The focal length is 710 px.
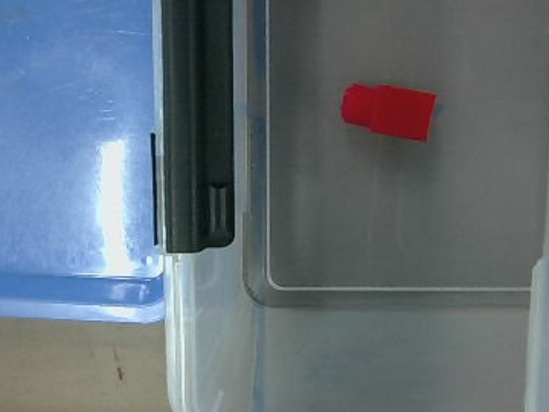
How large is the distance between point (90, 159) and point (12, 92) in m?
0.071

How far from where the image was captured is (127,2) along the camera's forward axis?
479 millimetres

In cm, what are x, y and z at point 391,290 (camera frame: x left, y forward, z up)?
(-8.4, 50.9, -6.0)

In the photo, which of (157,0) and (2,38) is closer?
(157,0)

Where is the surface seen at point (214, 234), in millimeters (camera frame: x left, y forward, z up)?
(28, 334, -13)

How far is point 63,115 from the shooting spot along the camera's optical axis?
49.4 centimetres

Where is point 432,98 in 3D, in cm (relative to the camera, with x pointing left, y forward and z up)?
(-10.2, 45.3, 7.0)

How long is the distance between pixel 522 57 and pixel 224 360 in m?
0.285

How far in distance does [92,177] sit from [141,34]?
4.20 inches

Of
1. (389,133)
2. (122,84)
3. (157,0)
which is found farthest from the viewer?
(122,84)

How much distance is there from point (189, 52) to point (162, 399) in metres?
0.303

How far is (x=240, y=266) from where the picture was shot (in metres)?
0.498

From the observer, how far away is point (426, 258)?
19.86 inches

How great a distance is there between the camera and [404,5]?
47.5cm

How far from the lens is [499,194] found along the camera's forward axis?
49.5cm

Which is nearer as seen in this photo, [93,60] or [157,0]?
[157,0]

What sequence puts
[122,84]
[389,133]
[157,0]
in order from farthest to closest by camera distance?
[122,84] > [389,133] > [157,0]

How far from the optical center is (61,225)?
0.507 metres

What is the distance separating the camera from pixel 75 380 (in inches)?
20.77

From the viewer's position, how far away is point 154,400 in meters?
0.529

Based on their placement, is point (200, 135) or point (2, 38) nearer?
point (200, 135)

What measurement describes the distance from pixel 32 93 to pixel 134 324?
180mm

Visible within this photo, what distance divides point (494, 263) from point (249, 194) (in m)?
0.181
